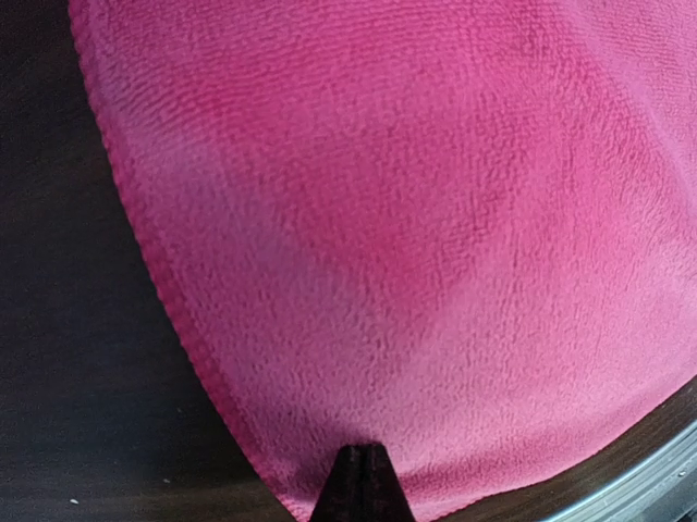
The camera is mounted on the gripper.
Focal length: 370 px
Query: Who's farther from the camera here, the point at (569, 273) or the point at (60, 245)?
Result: The point at (569, 273).
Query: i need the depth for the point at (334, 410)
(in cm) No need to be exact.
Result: 8 centimetres.
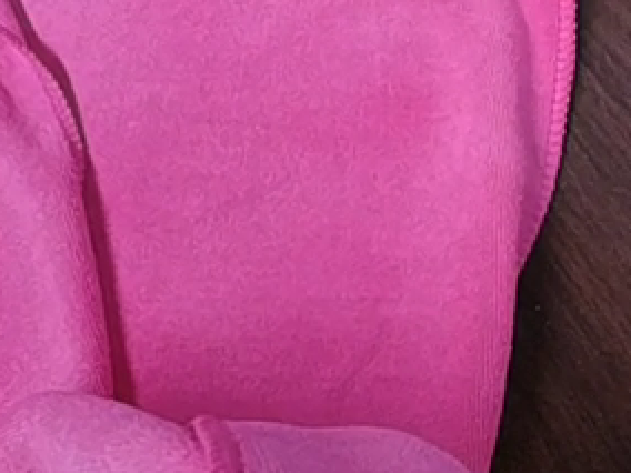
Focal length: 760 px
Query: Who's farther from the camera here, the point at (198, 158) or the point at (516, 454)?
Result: The point at (198, 158).
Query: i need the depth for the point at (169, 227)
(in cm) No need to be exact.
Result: 24 centimetres.
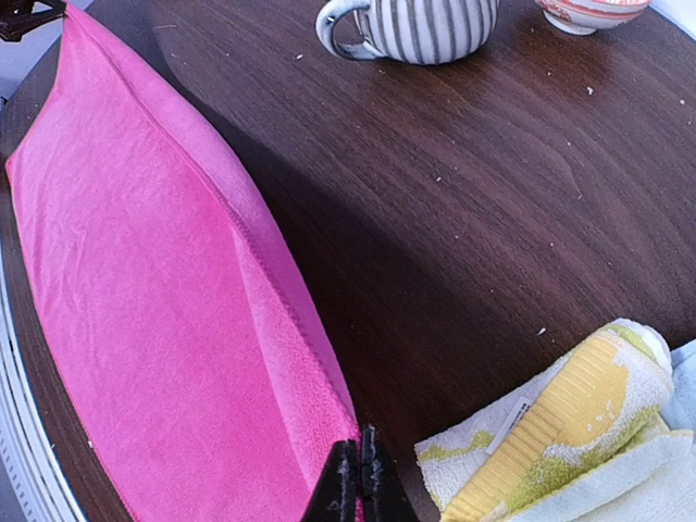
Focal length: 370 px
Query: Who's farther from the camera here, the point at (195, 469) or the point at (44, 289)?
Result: The point at (44, 289).
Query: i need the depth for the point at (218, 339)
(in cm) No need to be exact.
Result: 22 centimetres.
